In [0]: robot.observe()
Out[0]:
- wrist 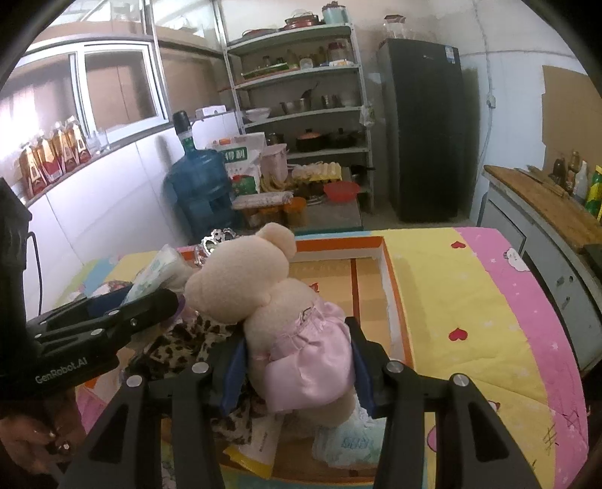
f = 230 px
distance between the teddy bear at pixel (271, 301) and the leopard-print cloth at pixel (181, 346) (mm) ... 65
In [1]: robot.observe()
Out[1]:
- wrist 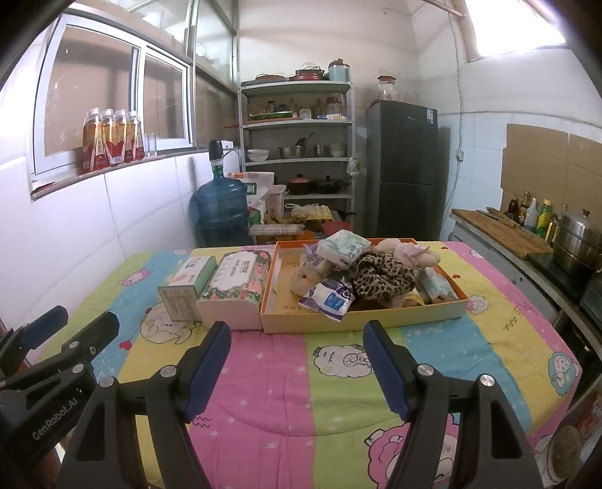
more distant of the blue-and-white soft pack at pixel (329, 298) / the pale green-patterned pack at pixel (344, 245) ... pale green-patterned pack
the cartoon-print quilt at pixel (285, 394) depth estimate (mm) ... 212
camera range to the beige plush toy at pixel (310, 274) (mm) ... 338
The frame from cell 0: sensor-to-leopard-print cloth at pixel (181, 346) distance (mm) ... 113
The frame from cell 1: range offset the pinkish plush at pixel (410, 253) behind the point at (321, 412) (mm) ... 112
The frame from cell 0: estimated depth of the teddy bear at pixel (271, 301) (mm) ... 98
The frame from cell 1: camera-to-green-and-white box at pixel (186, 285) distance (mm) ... 284
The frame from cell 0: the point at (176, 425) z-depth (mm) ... 46
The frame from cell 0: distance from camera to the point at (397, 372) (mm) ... 70
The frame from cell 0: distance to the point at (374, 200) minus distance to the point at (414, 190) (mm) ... 467
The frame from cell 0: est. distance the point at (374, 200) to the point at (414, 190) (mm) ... 499
